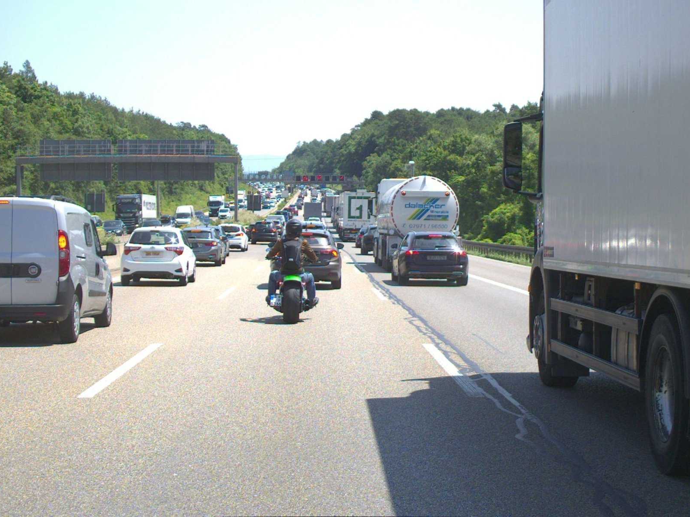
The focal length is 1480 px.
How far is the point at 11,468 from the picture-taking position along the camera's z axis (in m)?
9.24

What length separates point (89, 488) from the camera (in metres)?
8.62

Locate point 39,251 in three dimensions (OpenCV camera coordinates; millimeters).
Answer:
(-3744, -87, 18095)

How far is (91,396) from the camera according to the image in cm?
1312

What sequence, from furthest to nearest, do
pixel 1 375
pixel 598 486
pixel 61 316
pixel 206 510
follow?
pixel 61 316 > pixel 1 375 > pixel 598 486 > pixel 206 510

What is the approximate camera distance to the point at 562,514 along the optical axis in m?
7.90

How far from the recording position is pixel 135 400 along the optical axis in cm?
1294

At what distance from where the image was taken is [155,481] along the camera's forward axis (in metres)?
8.83

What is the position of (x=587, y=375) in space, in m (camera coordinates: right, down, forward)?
(2.16, 1.03, 13.16)

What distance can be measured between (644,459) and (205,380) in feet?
19.0

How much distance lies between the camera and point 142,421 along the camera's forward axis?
11.5m

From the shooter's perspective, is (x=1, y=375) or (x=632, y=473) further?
(x=1, y=375)

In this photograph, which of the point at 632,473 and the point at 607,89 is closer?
the point at 632,473

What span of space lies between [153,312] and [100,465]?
632 inches

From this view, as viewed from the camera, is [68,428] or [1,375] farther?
[1,375]

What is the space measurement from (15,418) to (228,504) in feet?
13.4

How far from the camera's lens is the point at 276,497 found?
8334 mm

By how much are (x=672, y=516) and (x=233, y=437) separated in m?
3.76

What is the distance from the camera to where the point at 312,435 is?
10753mm

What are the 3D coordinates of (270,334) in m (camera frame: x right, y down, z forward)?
(-1.03, 1.05, 20.44)

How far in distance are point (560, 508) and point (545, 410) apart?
444cm

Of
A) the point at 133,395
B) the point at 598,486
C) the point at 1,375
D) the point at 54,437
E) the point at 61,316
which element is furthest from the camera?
the point at 61,316

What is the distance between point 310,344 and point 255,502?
10870 millimetres
